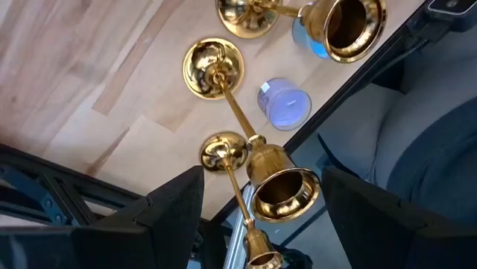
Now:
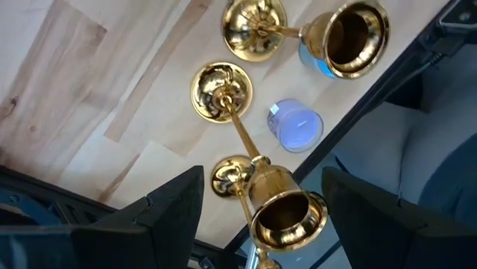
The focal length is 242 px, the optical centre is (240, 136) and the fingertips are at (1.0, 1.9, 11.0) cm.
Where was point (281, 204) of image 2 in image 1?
[278, 180]
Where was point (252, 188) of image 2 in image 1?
[251, 166]
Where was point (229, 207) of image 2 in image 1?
[217, 181]
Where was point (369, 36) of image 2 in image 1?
[366, 22]
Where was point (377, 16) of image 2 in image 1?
[377, 4]
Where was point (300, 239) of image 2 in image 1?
[294, 211]
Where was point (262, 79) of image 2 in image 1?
[254, 56]
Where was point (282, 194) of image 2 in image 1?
[280, 172]
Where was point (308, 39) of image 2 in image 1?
[308, 21]
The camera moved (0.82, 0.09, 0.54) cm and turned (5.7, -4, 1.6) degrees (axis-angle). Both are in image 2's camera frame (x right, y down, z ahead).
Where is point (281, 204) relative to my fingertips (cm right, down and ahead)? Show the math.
In image 1: (278, 180)
Lens distortion: small
Corrected for the turn = (278, 180) rotated by (-5.7, 4, -1.6) degrees = (298, 205)
Shift in x = 298 - 281 = 17 px
Pixels from centre = 298 - 240 = 58 px
Depth = (focal length · move right - pixels from centre · move ahead) / shift = (242 · 0.82 - 58 · 0.54) / 17 = (198.44 - 31.32) / 17 = 167.12 / 17 = 9.8 cm
Right of the camera = (x - centre x) · depth / focal length = (281 - 240) · 9.8 / 242 = 1.7 cm
Down from the camera = (y - centre y) · depth / focal length = (204 - 136) · 9.8 / 242 = 2.8 cm
From the fingertips = (right, down, depth) - fingertips = (1.7, 2.8, 9.8) - (1.0, 1.9, 11.0) = (0.7, 0.9, -1.2) cm
Would closing now pinch that exact spot? yes
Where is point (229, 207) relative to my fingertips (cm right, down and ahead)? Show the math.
In image 1: (217, 181)
Lens distortion: small
Corrected for the turn = (217, 181) rotated by (-5.7, 4, -1.6) degrees = (235, 207)
Shift in x = 235 - 229 = 6 px, too small to triangulate
Depth by eye ≈ 34.3 cm
Right of the camera = (x - centre x) · depth / focal length = (229 - 240) · 34.3 / 242 = -1.6 cm
Down from the camera = (y - centre y) · depth / focal length = (207 - 136) · 34.3 / 242 = 10.1 cm
From the fingertips = (right, down, depth) - fingertips = (-1.6, 10.1, 34.3) - (1.0, 1.9, 11.0) = (-2.6, 8.2, 23.3) cm
Would closing now pinch that exact spot? no
